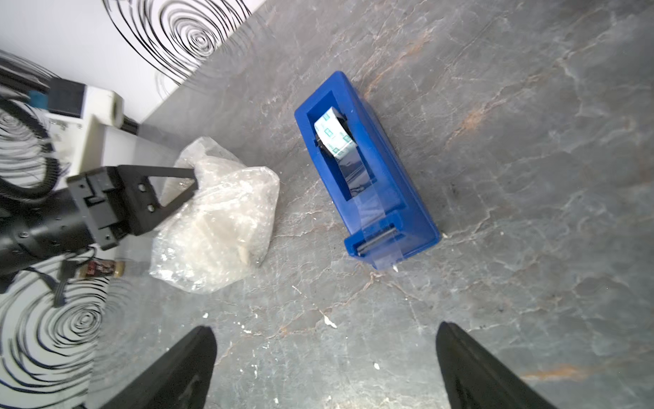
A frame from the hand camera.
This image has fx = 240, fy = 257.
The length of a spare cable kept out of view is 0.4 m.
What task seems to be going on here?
A robot arm seems to be picking up or moving a crumpled, clear wrapping on a table.

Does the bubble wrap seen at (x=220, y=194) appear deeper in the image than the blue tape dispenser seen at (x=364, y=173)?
yes

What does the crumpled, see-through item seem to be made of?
It seems to be made of clear plastic.

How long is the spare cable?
The spare cable is 0.4 m long.

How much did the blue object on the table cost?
I can't tell its price from the photo.

